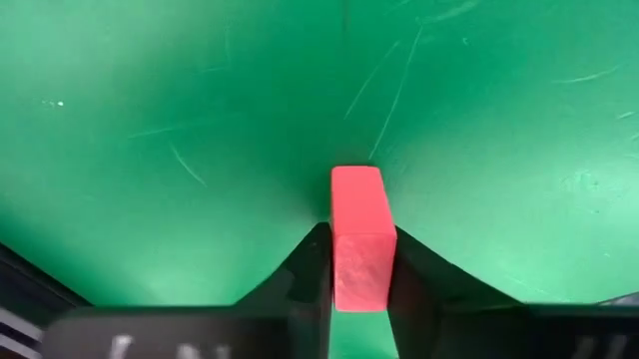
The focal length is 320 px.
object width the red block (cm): 1.5
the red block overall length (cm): 4.5
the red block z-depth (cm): 7.8
